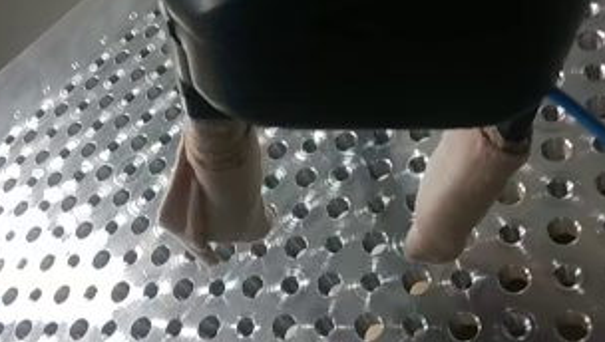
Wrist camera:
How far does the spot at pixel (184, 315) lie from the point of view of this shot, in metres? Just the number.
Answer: 0.211
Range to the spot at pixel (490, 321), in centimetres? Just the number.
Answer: 16.8
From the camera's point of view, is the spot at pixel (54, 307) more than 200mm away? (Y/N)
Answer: Y
